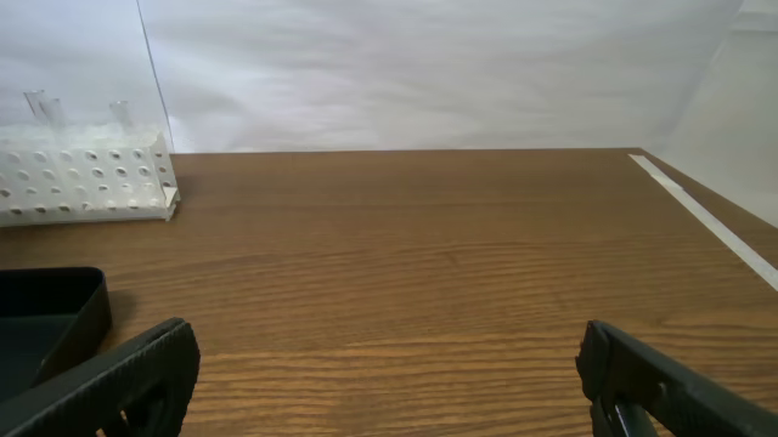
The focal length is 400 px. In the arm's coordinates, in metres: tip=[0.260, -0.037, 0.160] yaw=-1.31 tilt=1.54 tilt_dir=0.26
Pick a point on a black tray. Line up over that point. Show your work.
Black tray: pixel (55, 310)
Going straight down, the gripper lands: below the picture
Error right in the picture ≈ -0.262 m
Error up in the picture ≈ 0.161 m
Picture right, in the arm's axes = (cos(yaw), sin(yaw)) = (cos(-1.31), sin(-1.31)) = (0.258, -0.966)
Picture up, in the arm's axes = (-sin(yaw), cos(yaw)) = (0.966, 0.258)
Move = error right × picture right + error up × picture up = -0.262 × (0.258, -0.966) + 0.161 × (0.966, 0.258) = (0.088, 0.295) m
New position = tip + move = (0.260, -0.037) + (0.088, 0.295) = (0.348, 0.258) m
Distance to move = √(0.088² + 0.295²) = 0.308 m
Lined up to begin with (within 0.02 m)? 0.308 ≥ 0.02, so no
